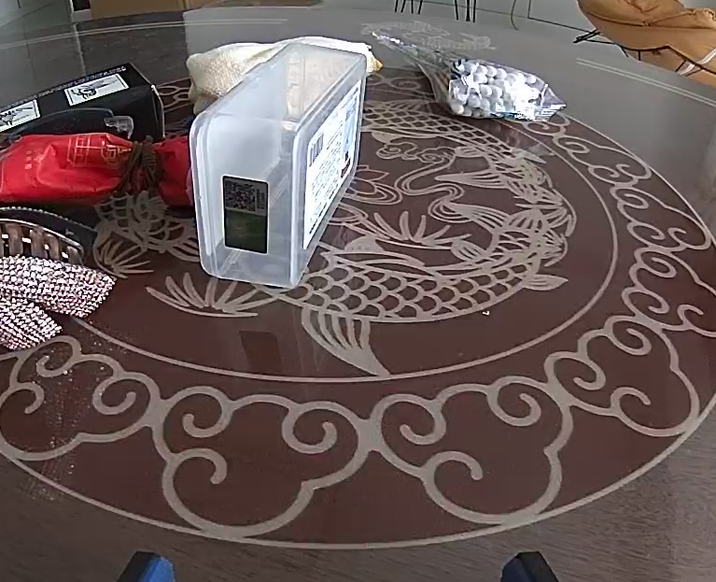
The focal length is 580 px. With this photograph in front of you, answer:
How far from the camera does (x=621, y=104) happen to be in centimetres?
36.4

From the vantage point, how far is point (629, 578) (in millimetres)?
115

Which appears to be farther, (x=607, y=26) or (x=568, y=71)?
(x=607, y=26)

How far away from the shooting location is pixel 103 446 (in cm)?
14.1

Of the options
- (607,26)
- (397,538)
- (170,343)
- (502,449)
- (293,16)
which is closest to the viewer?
(397,538)

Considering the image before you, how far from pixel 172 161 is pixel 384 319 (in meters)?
0.107

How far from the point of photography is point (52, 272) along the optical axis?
0.156m

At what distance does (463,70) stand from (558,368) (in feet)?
0.624

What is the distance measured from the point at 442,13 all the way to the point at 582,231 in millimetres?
2518

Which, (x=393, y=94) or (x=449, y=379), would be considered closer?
(x=449, y=379)

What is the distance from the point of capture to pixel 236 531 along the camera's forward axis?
0.124 metres

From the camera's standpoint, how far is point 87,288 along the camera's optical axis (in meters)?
0.168

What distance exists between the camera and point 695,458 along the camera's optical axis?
0.469ft

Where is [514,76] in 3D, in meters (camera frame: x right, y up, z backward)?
(0.085, 0.121, -0.294)

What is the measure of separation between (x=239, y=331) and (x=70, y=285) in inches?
2.19

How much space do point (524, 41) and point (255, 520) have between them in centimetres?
47.6

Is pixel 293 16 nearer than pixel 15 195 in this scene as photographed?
No

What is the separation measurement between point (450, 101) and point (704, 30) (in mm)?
1519

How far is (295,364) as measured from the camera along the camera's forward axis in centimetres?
16.5

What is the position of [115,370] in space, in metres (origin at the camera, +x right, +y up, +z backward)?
(-0.073, -0.022, -0.163)

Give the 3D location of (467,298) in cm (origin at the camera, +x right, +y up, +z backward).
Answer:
(3.6, -0.2, -19.0)

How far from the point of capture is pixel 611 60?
462mm

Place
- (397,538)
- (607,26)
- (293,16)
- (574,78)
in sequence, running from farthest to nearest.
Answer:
(607,26), (293,16), (574,78), (397,538)
